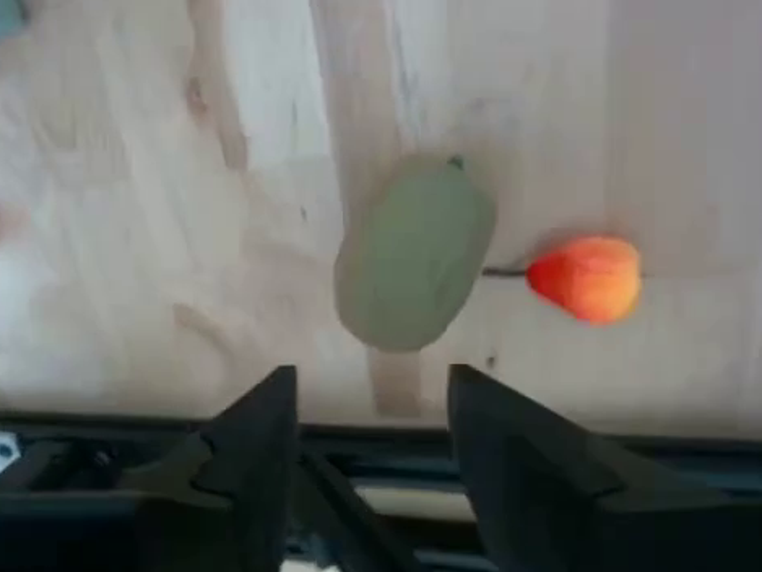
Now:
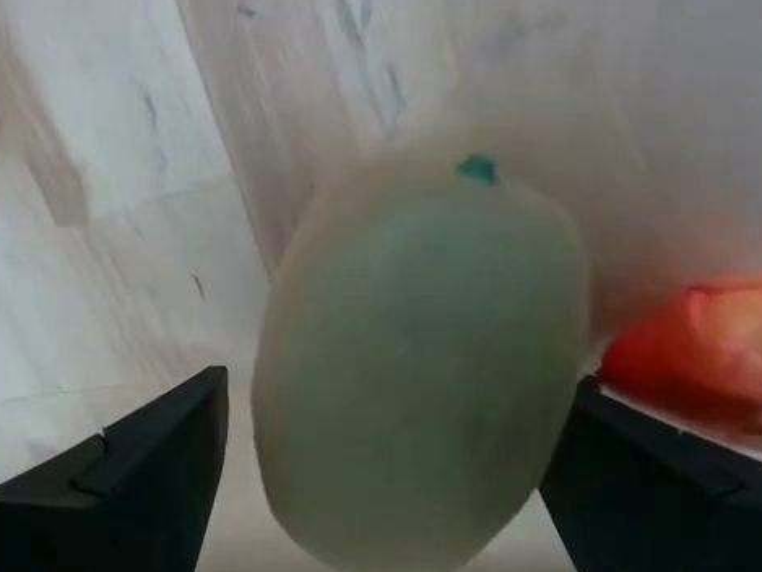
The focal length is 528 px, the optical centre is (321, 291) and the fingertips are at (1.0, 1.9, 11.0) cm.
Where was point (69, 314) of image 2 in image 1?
[221, 223]
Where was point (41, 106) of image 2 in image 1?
[233, 104]
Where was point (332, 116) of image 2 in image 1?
[389, 130]
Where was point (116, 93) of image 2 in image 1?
[277, 100]
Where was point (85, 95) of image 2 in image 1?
[260, 100]
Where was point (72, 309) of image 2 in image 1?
[224, 220]
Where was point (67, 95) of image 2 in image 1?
[250, 99]
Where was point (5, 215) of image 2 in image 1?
[197, 162]
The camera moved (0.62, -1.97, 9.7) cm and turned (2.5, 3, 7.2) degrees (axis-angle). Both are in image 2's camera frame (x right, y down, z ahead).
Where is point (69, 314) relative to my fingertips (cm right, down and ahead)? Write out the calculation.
Same point in image 1: (221, 223)
Lens distortion: small
Without the rotation = (221, 223) rotated by (-2.5, -3, -7.2) degrees = (186, 260)
Shift in x = 186 - 69 = 117 px
Pixels from centre = 186 - 321 = -135 px
Depth = (focal length * move right - pixels from centre * move ahead) / shift = (528 * 0.62 - (-135) * 9.7) / 117 = (327.36 - (-1309.5)) / 117 = 1636.86 / 117 = 14.0 cm
Right of the camera = (x - centre x) * depth / focal length = (69 - 321) * 14.0 / 528 = -6.7 cm
Down from the camera = (y - centre y) * depth / focal length = (314 - 291) * 14.0 / 528 = 0.6 cm
From the fingertips = (right, down, depth) - fingertips = (-6.7, 0.6, 14.0) - (1.0, 1.9, 11.0) = (-7.7, -1.3, 3.0) cm
If I closed now, would that point be between the fingertips? no
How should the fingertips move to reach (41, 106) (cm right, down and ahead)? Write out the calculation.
Same point in image 1: (233, 104)
Lens distortion: small
Without the rotation = (233, 104) rotated by (-2.5, -3, -7.2) degrees = (184, 142)
Shift in x = 184 - 41 = 143 px
Pixels from centre = 184 - 321 = -137 px
Depth = (focal length * move right - pixels from centre * move ahead) / shift = (528 * 0.62 - (-137) * 9.7) / 143 = (327.36 - (-1328.9)) / 143 = 1656.26 / 143 = 11.6 cm
Right of the camera = (x - centre x) * depth / focal length = (41 - 321) * 11.6 / 528 = -6.2 cm
Down from the camera = (y - centre y) * depth / focal length = (106 - 291) * 11.6 / 528 = -4.1 cm
From the fingertips = (right, down, depth) - fingertips = (-6.2, -4.1, 11.6) - (1.0, 1.9, 11.0) = (-7.2, -6.0, 0.6) cm
If I closed now, would that point be between the fingertips? no
